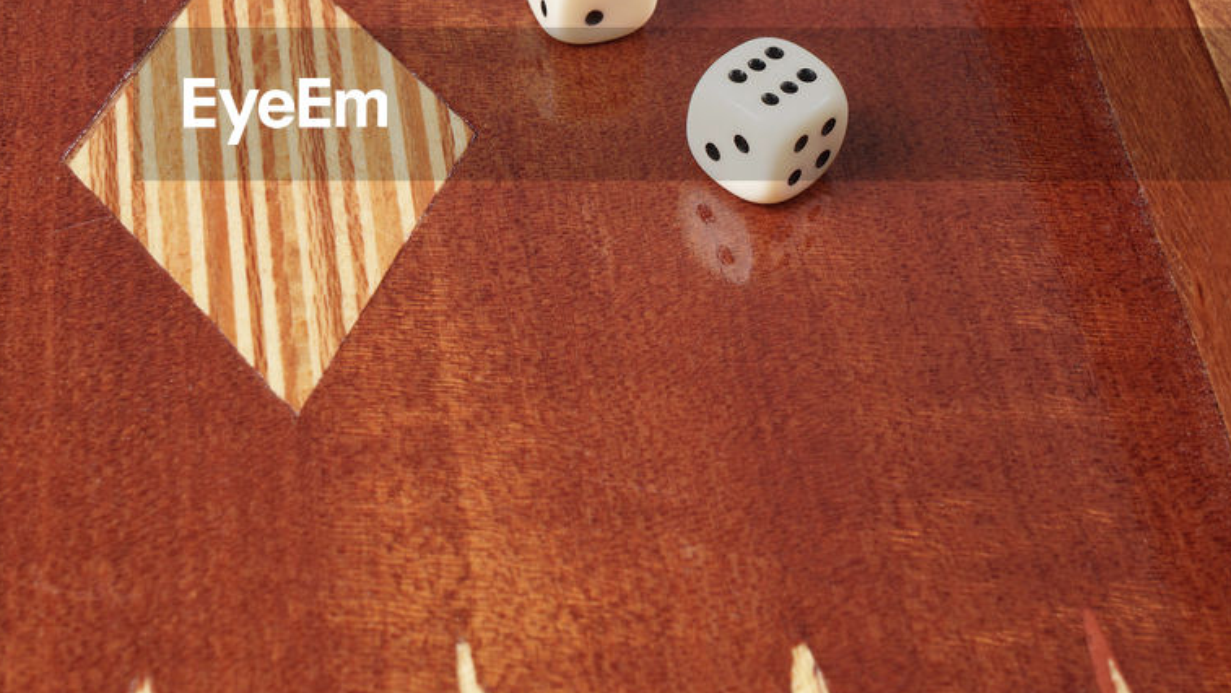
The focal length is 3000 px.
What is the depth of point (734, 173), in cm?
28.4
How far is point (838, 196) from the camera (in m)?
0.288
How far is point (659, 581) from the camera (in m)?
0.261
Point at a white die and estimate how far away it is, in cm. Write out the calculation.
Location: (766, 121)
Opposite edges: (726, 189), (809, 52)
Size in pixels = √((809 − 726)² + (189 − 52)²) = 160 px
True size ≈ 1.5 cm
Depth = focal length × true size / size in pixels = 3000 × 1.5 / 160 = 28.1 cm
